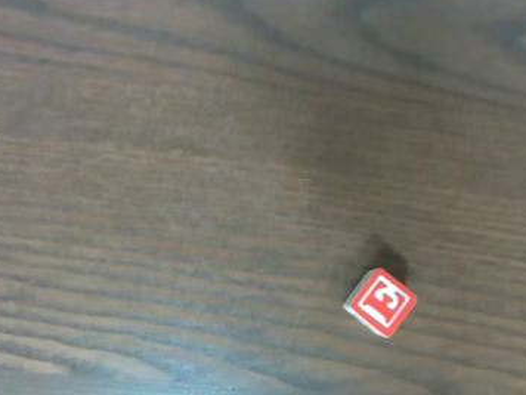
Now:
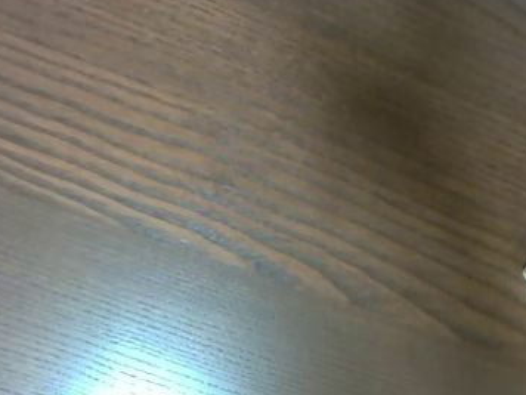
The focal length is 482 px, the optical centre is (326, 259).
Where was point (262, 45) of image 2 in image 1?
[34, 165]
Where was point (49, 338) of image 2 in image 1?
out of view
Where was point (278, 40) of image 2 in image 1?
[49, 157]
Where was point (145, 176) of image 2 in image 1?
out of view
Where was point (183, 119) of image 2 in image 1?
out of view
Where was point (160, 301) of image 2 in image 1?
out of view
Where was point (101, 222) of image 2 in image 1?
out of view
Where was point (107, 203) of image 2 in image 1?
out of view
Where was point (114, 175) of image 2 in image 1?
out of view
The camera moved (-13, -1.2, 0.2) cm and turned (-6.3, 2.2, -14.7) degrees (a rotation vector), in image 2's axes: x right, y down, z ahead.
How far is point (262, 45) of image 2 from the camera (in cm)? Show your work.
In image 1: (34, 165)
Lens distortion: small
Without the rotation = (34, 165) rotated by (6.3, -2.2, 14.7) degrees = (40, 27)
Parallax in x = 40 - 262 = -222 px
Pixels from centre = 40 - 326 = -286 px
Depth = (focal length · move right - pixels from centre · move ahead) / parallax = (482 · (-13) - (-286) · 0.2) / (-222) = (-6266 - (-57.2)) / (-222) = -6208.8 / (-222) = 28.0 cm
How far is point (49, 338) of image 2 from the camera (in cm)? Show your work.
In image 1: out of view, so can't triangulate
Depth ≈ 27.0 cm
